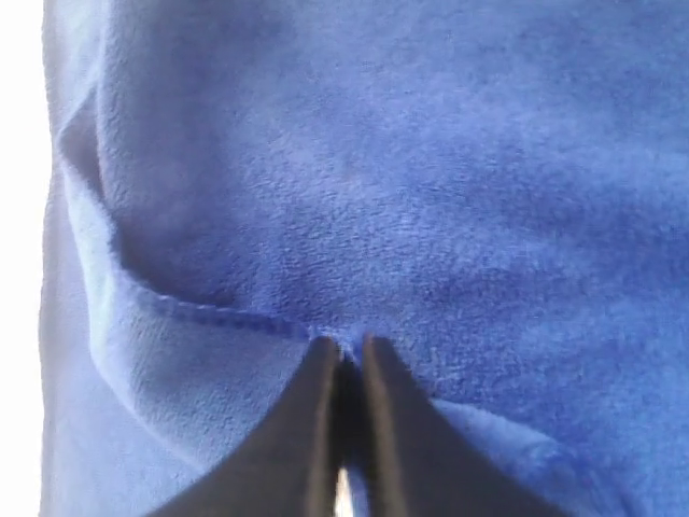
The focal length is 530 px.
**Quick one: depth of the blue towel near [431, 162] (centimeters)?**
approximately 13.7 cm

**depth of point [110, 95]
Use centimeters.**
approximately 15.9 cm

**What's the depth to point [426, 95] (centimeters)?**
approximately 13.9 cm

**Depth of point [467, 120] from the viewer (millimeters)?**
approximately 134 mm

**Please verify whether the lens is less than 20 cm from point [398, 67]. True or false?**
true

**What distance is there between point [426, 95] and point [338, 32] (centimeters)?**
approximately 3.2 cm

